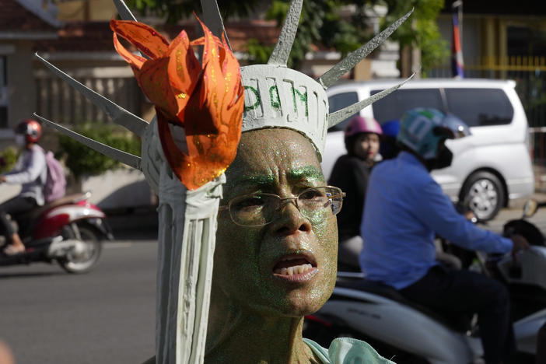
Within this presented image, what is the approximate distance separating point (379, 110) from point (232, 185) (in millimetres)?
10531

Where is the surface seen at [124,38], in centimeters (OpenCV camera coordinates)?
(-19, -18, 117)

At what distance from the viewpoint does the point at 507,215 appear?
1421 centimetres

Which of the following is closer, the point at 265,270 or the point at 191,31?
the point at 265,270

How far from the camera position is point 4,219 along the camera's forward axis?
370 inches

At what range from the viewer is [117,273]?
379 inches

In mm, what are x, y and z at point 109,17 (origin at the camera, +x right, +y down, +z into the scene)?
(-3494, -3511, 19562)

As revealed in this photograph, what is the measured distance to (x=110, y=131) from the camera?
1530 centimetres

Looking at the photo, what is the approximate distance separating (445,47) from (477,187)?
924 centimetres

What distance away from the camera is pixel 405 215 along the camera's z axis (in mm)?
4410

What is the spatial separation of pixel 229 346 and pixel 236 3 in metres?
9.90

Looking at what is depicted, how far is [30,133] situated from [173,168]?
8.72 metres

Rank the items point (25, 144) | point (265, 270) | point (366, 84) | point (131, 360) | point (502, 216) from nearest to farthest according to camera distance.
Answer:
point (265, 270)
point (131, 360)
point (25, 144)
point (366, 84)
point (502, 216)

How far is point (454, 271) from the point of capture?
4539 mm

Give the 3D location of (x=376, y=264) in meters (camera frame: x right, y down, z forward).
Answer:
(0.51, 0.41, 4.54)

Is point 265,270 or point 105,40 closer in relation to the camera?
point 265,270

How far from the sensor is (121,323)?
283 inches

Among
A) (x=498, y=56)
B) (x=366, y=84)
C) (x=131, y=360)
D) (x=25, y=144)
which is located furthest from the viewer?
(x=498, y=56)

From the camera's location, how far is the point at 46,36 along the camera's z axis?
16.2 m

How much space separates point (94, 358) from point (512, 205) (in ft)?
33.7

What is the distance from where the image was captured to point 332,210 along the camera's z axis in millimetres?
1576

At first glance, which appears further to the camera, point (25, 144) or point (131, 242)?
point (131, 242)

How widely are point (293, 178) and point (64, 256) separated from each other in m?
8.30
